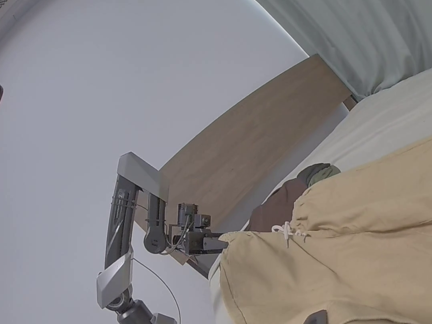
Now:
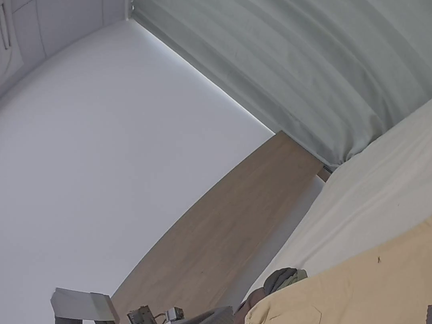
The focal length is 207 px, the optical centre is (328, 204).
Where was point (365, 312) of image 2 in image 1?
[398, 173]
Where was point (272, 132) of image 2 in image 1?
[307, 54]
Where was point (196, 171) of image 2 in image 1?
[232, 80]
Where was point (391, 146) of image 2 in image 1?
[421, 85]
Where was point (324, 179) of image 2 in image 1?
[349, 107]
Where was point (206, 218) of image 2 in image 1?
[240, 122]
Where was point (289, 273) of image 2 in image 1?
[322, 167]
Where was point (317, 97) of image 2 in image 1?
[359, 28]
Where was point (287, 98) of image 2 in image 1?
[329, 24]
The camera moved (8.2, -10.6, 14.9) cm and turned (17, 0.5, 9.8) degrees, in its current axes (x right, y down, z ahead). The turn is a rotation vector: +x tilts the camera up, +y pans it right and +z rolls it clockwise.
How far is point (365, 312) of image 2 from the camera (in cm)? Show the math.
Same point in image 1: (398, 173)
Lens distortion: too large to triangulate
Depth by eye ~ 25.1 cm
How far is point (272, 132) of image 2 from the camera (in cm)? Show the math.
Same point in image 1: (307, 54)
Lens distortion: too large to triangulate
Depth by eye ~ 139.7 cm
